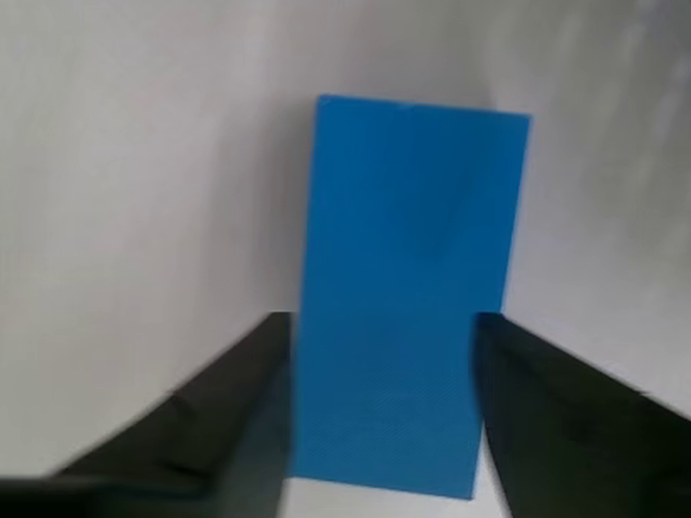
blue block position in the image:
column 406, row 295
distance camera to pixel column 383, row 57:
16.3 centimeters.
